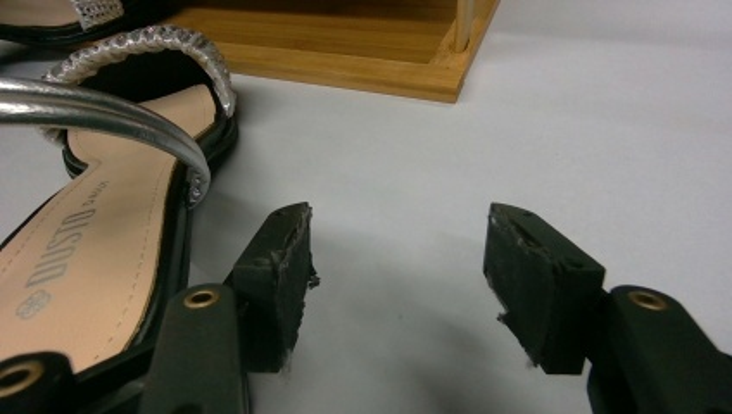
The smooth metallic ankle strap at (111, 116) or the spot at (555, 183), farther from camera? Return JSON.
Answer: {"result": "spot at (555, 183)"}
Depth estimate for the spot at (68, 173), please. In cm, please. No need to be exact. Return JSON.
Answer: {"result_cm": 20}
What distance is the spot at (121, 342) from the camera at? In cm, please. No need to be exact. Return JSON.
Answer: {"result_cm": 8}
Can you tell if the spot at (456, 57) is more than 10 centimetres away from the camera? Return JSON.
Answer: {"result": true}
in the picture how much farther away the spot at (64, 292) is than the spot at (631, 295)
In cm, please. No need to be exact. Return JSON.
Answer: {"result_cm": 2}
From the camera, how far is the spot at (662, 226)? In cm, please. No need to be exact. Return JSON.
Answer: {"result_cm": 14}
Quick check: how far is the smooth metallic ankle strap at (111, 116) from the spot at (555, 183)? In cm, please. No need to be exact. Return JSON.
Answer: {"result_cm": 16}
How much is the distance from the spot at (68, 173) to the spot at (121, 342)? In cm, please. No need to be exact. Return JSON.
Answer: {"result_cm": 17}
